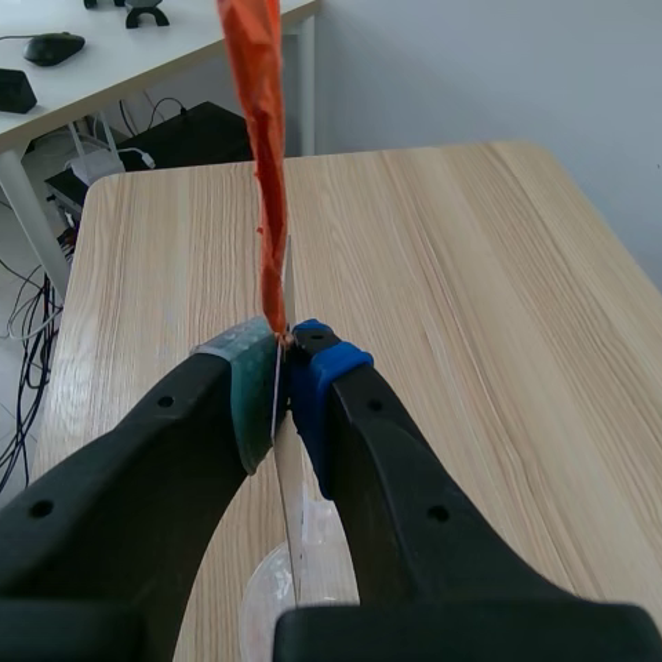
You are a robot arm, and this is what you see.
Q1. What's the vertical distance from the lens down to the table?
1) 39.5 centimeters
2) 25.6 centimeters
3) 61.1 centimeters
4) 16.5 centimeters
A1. 1

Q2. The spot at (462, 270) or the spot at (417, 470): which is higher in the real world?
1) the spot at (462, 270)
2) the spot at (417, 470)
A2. 2

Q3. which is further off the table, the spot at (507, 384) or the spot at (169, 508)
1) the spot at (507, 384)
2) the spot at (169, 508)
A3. 2

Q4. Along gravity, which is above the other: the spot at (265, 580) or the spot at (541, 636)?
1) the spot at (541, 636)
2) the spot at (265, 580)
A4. 1

